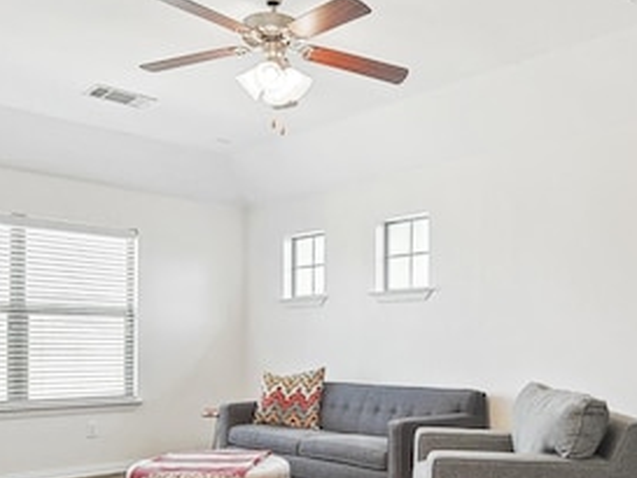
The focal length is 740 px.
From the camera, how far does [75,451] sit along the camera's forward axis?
6272 mm

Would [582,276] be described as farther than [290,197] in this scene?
No

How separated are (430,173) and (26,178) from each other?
3.19 m

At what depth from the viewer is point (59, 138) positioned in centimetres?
610

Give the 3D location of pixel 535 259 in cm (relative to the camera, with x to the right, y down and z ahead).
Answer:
(146, 14, 481)

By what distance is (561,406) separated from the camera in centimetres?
339

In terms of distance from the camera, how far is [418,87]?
4912 mm

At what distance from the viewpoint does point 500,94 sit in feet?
15.4

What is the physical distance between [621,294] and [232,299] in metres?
4.04

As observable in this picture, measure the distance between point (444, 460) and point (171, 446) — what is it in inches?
165

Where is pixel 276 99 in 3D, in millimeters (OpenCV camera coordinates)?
(-170, -624, 3504)

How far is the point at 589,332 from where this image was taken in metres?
4.44

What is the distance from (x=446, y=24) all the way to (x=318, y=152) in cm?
242

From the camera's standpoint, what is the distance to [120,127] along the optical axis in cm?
614

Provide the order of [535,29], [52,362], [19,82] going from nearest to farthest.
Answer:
[535,29] → [19,82] → [52,362]

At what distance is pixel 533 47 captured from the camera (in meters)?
4.15

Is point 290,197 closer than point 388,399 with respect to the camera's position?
No

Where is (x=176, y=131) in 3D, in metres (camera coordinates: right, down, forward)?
(-1.09, -0.83, 6.24)

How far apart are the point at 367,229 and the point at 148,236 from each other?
2049 mm

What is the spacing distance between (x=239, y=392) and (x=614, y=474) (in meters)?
4.62

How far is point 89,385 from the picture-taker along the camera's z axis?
6490 mm

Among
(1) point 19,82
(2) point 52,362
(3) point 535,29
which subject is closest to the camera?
(3) point 535,29
